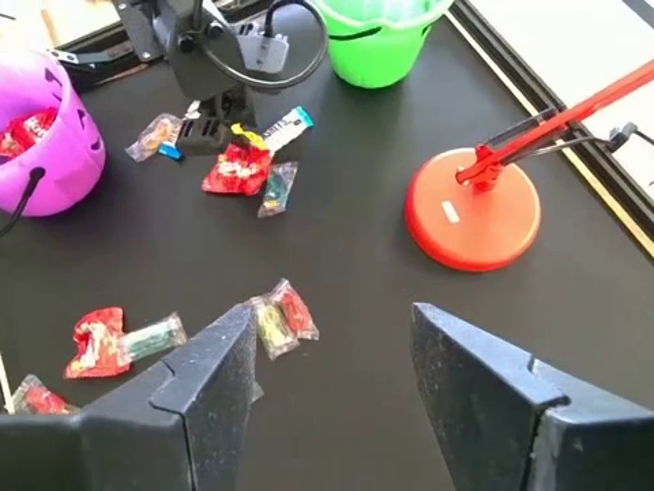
> So how far away from us is the point at [472, 38] in this picture?
(a) 62.5 cm
(b) 96.5 cm
(a)
> Which is nearer in depth, the point at [160, 93] or the point at [324, 442]?
(a) the point at [160, 93]
(b) the point at [324, 442]
(b)
> Ranking the point at [450, 319] and the point at [382, 348] by distance from the camera, which comes out farther?
(a) the point at [382, 348]
(b) the point at [450, 319]
(a)
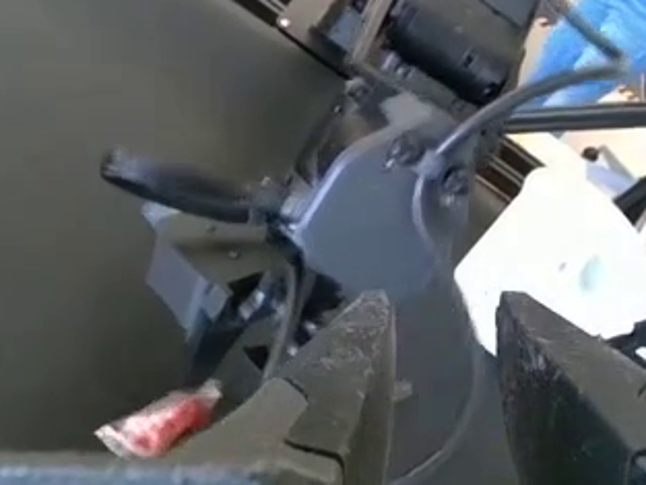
> So how far away from us is the point at [508, 378] in this picture?
(a) 14.9 cm
(b) 9.6 cm
(b)
> Which is nearer in depth, the point at [457, 91] or the point at [599, 201]?
(a) the point at [599, 201]
(b) the point at [457, 91]
(b)
> Ranking the point at [467, 407] and the point at [434, 102] by distance from the camera, which comes out farther?
(a) the point at [434, 102]
(b) the point at [467, 407]
(b)
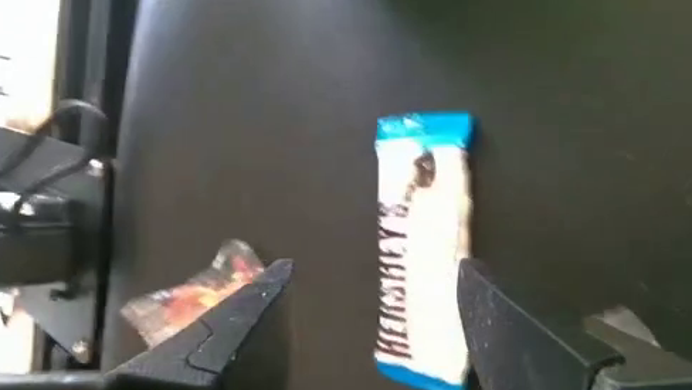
> So how far away from us is the point at [542, 349] in this picture?
(a) 15.1 cm
(b) 7.1 cm
(c) 69.3 cm
(d) 32.4 cm
(b)
> Which is nearer in depth, the point at [168, 105] or the point at [424, 17]?
(a) the point at [168, 105]
(b) the point at [424, 17]
(b)
> Ranking the point at [281, 288] and the point at [593, 61] by distance from the camera, which comes out farther?
(a) the point at [281, 288]
(b) the point at [593, 61]
(b)
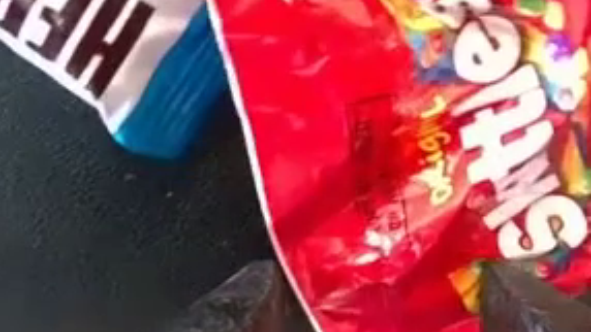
> So how far away from us is the point at [569, 38] in this picture?
(a) 9.0 cm
(b) 5.4 cm
(a)
